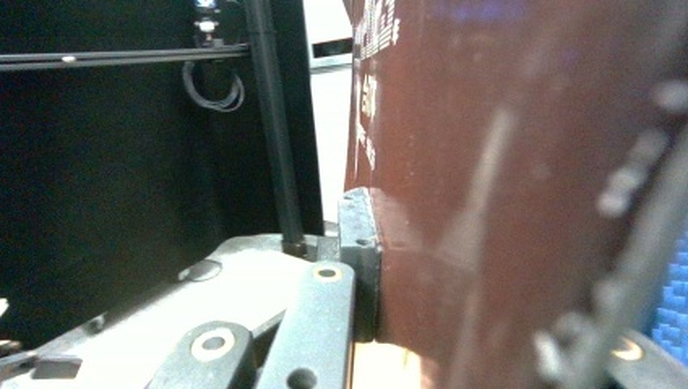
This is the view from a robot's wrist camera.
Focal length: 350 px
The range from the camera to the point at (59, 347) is 1290mm.
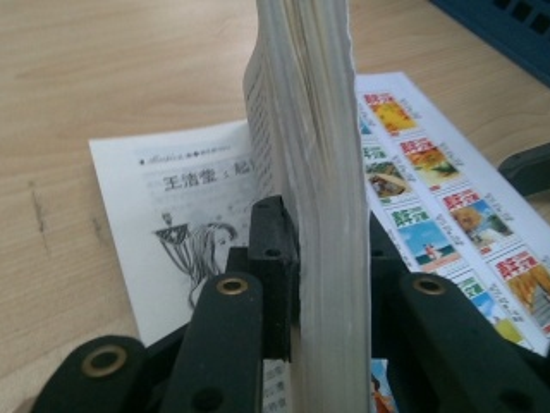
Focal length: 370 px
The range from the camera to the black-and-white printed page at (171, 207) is 165mm.
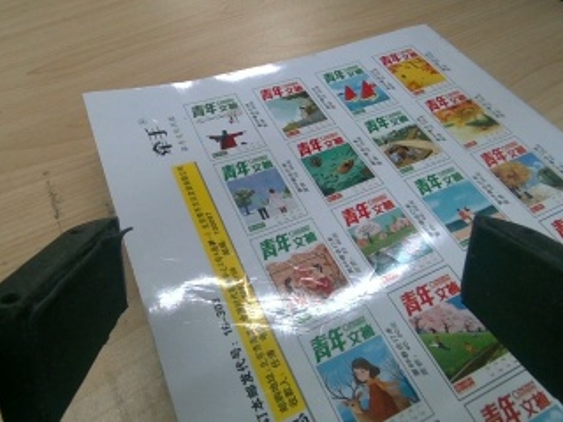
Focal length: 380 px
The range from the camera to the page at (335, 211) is 146mm.
